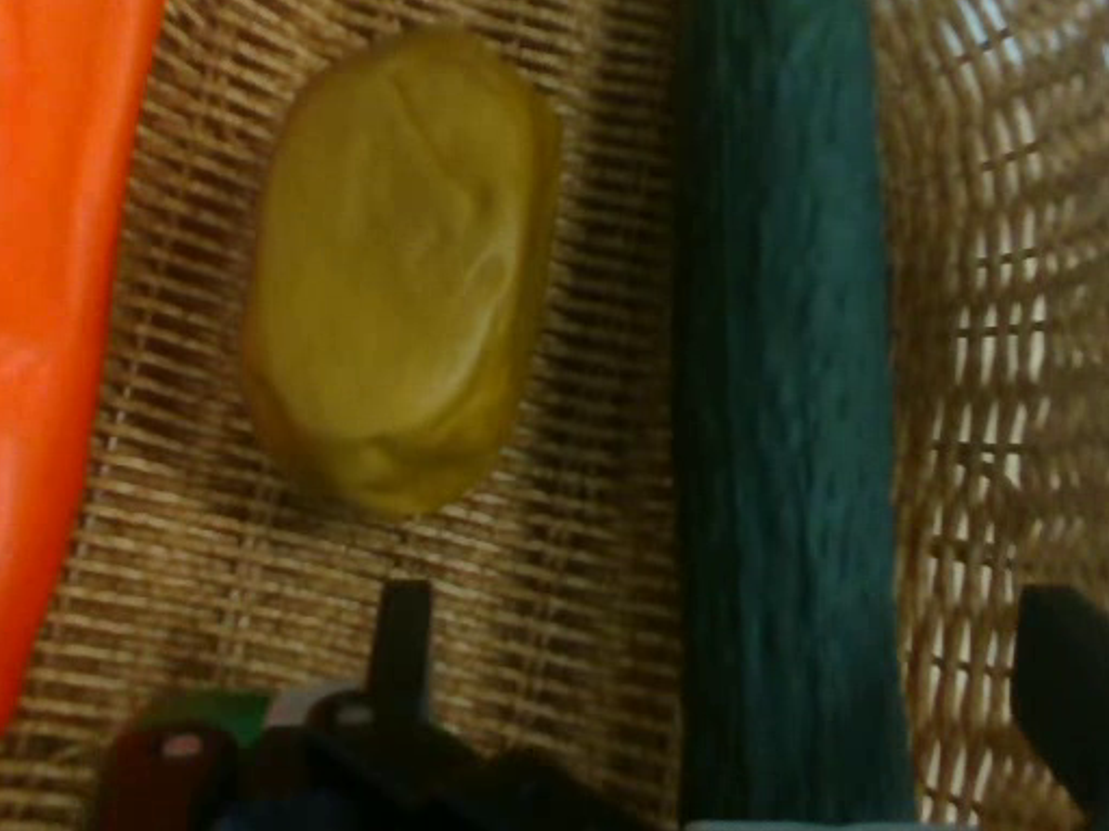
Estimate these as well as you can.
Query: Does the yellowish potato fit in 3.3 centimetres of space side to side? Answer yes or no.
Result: no
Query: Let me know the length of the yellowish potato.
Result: It's 8.8 centimetres long.
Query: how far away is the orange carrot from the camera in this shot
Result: That's 22.8 centimetres.
